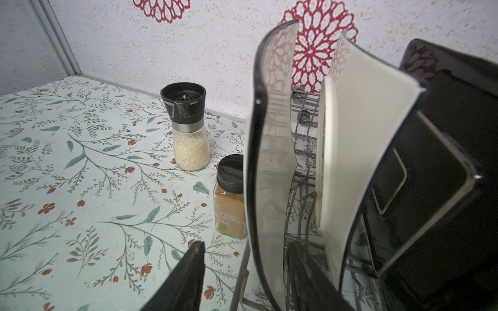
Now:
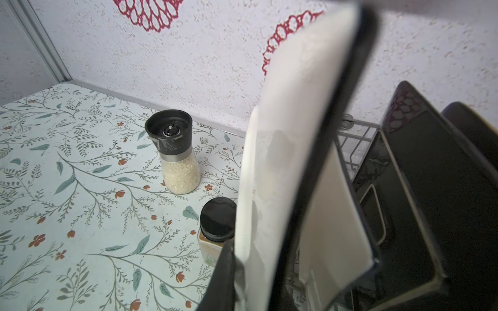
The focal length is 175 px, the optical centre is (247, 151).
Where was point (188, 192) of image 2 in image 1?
[198, 169]
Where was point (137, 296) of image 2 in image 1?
[148, 260]
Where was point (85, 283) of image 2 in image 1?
[96, 248]
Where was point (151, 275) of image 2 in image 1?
[162, 241]
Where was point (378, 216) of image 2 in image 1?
[396, 164]
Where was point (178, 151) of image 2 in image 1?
[192, 120]
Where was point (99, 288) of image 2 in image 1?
[110, 253]
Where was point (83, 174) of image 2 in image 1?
[93, 152]
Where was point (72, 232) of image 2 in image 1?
[82, 201]
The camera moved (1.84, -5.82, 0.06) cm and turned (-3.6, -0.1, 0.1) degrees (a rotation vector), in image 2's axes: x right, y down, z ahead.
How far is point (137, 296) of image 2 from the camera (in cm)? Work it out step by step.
In image 1: (148, 260)
Lens distortion: small, but non-square pixels can throw off triangulation
Estimated depth ≈ 21.5 cm
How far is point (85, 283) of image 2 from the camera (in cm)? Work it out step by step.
In image 1: (96, 248)
Lens distortion: small, but non-square pixels can throw off triangulation
Estimated depth ≈ 21.7 cm
